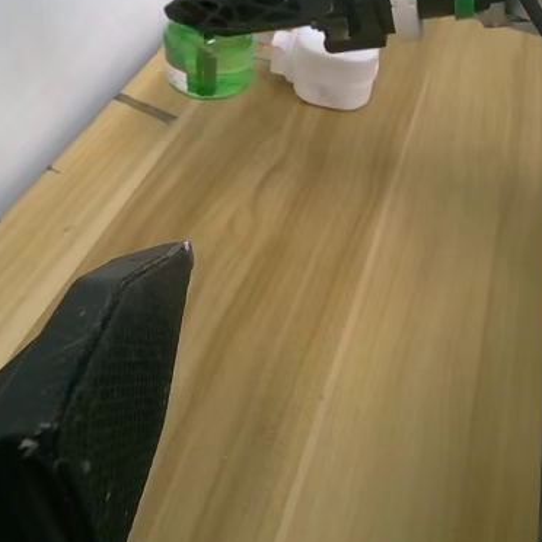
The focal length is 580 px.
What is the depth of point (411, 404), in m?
0.256
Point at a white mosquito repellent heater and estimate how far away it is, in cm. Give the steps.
Location: (328, 75)
Edge pixels: (270, 53), (371, 85)
Size in the image = √((371 − 270)² + (85 − 53)²) = 106 px
Real size ≈ 7.8 cm
Distance = focal length × real size / size in the image = 580 × 7.8 / 106 = 42.7 cm
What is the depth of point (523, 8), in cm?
22.8
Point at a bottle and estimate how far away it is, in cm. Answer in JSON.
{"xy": [206, 61], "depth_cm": 26.5}
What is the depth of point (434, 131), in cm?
39.5
